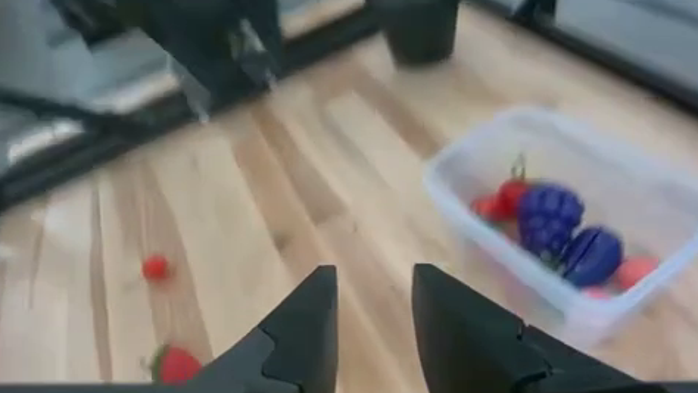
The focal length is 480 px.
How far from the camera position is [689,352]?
323mm

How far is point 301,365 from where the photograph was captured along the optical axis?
0.062 m

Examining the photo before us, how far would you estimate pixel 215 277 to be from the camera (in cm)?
46.3

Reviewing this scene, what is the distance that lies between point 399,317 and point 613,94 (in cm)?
33.5

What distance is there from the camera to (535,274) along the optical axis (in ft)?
0.974

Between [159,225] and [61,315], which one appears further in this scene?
[159,225]

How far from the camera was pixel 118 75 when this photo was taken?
286.0 centimetres

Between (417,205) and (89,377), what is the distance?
0.340 meters

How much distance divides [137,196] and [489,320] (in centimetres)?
58.3

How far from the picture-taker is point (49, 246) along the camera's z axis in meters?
0.556

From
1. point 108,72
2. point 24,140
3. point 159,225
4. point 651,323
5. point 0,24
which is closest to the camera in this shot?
point 651,323

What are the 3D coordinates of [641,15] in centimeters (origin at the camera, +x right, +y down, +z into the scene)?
(125.5, -77.9, 209.4)

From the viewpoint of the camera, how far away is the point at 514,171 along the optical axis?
426 mm

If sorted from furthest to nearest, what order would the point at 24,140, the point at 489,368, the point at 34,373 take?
1. the point at 24,140
2. the point at 34,373
3. the point at 489,368

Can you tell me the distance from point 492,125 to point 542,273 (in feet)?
0.474

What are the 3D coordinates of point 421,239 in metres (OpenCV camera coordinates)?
(0.066, 0.039, 0.439)

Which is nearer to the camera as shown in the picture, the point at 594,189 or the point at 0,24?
the point at 594,189

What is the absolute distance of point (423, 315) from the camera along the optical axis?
3.76 inches

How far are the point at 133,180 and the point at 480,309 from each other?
0.610 meters

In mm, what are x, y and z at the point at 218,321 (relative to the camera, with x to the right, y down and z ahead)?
(-118, 113, 426)

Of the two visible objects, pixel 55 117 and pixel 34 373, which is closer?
pixel 34 373

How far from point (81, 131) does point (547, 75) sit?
2.103 ft

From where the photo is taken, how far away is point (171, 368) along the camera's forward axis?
14.76 inches
